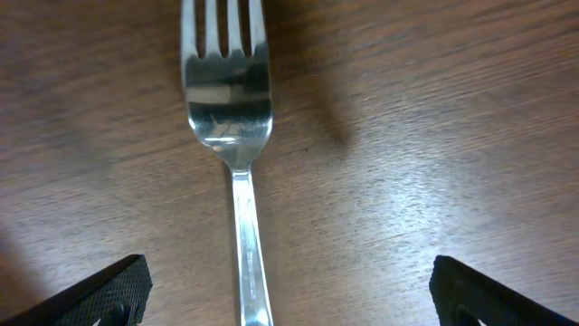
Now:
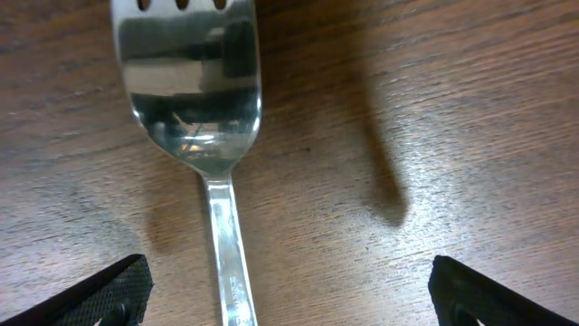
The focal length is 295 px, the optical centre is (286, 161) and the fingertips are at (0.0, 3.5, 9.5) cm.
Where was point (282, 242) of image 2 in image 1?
[288, 224]
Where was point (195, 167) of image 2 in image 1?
[225, 161]
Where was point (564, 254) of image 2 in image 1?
[522, 239]
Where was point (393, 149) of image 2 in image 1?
[371, 149]
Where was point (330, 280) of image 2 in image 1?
[327, 259]
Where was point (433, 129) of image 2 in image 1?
[400, 134]
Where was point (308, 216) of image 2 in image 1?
[308, 203]
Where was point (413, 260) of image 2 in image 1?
[395, 242]
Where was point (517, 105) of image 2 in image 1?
[461, 116]
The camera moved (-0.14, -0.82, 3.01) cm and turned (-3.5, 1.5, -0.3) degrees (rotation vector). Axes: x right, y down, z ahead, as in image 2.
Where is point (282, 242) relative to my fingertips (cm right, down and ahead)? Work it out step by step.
Same point in image 1: (288, 224)
Lens distortion: small
With the camera's turn undone = (288, 224) rotated by (3.5, -1.5, 0.3) degrees = (280, 205)
Disparity in y = 205 - 242 = -37 px
Pixels from centre = 205 - 161 = 44 px
Depth = (focal length × move down - pixels from centre × move ahead) / disparity = (295 × (-0.82) - 44 × 3.01) / (-37) = (-241.9 - 132.44) / (-37) = -374.34 / (-37) = 10.1 cm
Right of the camera = (x - centre x) × depth / focal length = (282 - 286) × 10.1 / 295 = -0.1 cm
Down from the camera = (y - centre y) × depth / focal length = (242 - 161) × 10.1 / 295 = 2.8 cm
From the fingertips = (right, down, depth) - fingertips = (-0.1, 2.8, 10.1) - (0.0, 3.5, 9.5) = (-0.1, -0.7, 0.6) cm
Would the fingertips close on that exact spot? maybe
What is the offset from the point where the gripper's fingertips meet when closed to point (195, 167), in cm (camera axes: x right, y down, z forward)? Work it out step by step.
Same point in image 1: (225, 161)
Lens distortion: small, but there's too little parallax to triangulate reliably
Depth by eye ≈ 7.7 cm
Right of the camera = (x - centre x) × depth / focal length = (195 - 286) × 7.7 / 295 = -2.4 cm
Down from the camera = (y - centre y) × depth / focal length = (167 - 161) × 7.7 / 295 = 0.2 cm
From the fingertips = (right, down, depth) - fingertips = (-2.4, 0.2, 7.7) - (0.0, 3.5, 9.5) = (-2.4, -3.3, -1.8) cm
Would the fingertips close on that exact spot? no
